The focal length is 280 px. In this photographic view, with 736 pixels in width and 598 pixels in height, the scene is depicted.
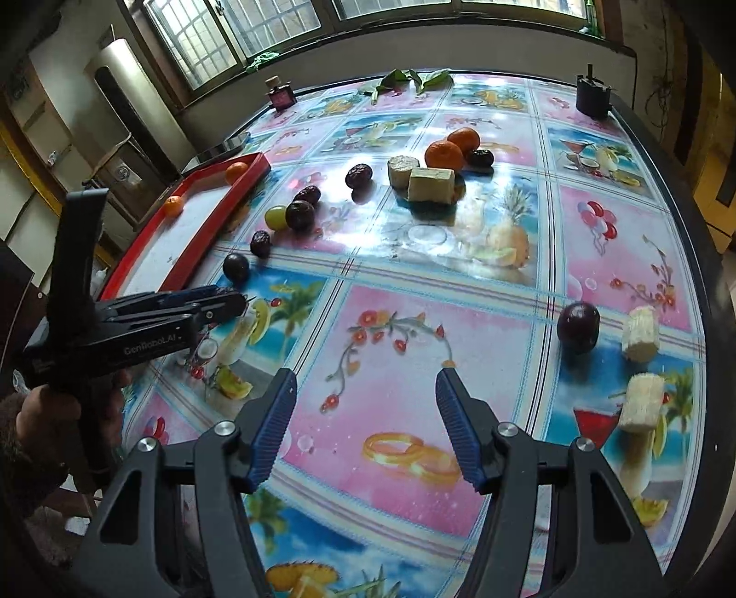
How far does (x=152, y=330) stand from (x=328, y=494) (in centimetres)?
13.0

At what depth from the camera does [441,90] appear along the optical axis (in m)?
0.369

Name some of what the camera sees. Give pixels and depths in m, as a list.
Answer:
- dark plum (578, 328): 0.118 m

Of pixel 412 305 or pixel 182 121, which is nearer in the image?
pixel 412 305

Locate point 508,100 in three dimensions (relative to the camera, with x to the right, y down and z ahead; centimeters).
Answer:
(21.9, -31.1, 30.8)

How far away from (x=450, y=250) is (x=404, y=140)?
0.182m

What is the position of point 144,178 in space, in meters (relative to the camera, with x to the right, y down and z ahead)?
(-1.406, -0.800, 1.265)

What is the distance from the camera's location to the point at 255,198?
314mm

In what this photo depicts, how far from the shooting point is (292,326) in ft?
0.649

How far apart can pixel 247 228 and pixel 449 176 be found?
0.212 m

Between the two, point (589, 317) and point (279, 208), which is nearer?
point (589, 317)

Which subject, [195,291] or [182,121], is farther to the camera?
[182,121]

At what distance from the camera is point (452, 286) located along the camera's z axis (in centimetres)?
17.7

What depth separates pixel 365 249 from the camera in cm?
21.5

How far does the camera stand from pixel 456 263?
18.5 cm

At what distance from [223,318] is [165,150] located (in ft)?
6.530

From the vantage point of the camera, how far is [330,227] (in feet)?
0.790

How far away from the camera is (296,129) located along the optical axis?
42.4 cm
